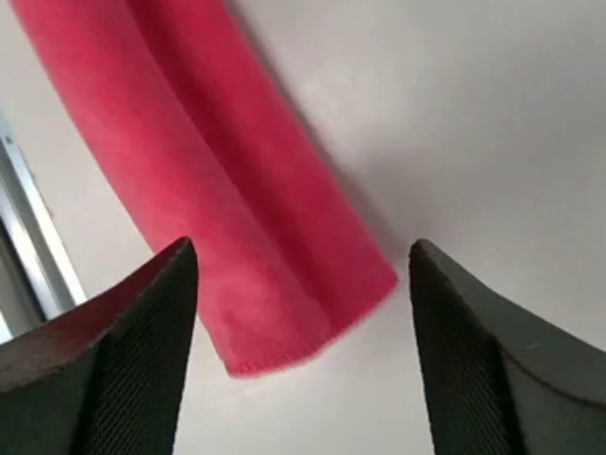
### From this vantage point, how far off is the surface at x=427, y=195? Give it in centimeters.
The camera is 26.4 centimeters from the surface at x=427, y=195.

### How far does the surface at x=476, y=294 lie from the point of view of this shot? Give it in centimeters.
Depth: 11.2 centimeters.

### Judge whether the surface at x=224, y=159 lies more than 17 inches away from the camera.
No

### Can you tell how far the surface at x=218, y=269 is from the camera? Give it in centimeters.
24.0 centimeters or so.

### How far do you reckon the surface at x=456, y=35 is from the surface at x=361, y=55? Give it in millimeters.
Somewhere around 38 millimeters.

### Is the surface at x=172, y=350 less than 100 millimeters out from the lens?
No

